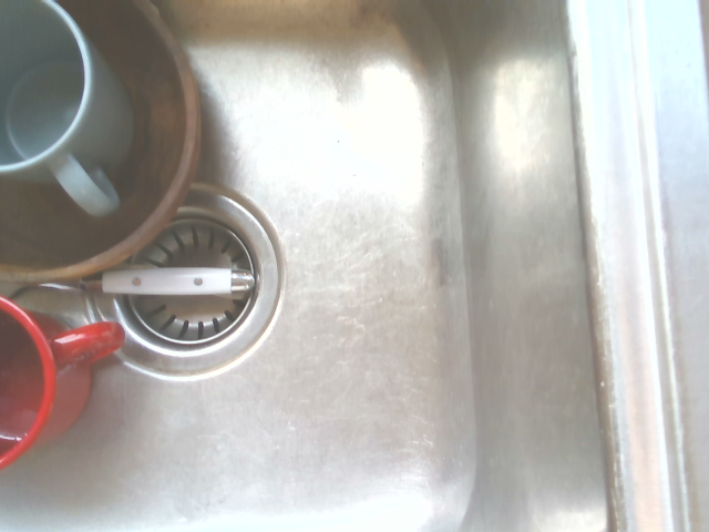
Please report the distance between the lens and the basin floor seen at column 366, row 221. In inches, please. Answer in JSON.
{"estimate_in": 15.7}
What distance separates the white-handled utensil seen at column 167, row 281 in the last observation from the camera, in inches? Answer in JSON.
{"estimate_in": 15.7}
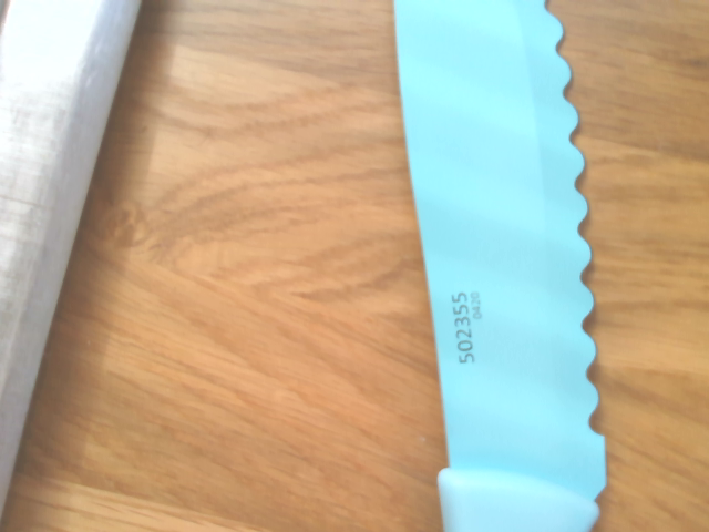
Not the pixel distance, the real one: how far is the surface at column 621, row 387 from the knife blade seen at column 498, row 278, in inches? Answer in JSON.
{"estimate_in": 1.5}
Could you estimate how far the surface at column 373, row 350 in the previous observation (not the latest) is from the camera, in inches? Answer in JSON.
{"estimate_in": 15.4}
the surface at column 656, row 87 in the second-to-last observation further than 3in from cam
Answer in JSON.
{"estimate": true}
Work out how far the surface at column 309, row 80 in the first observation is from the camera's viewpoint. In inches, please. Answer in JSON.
{"estimate_in": 16.0}
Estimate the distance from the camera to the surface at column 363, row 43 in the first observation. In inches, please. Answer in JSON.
{"estimate_in": 16.0}
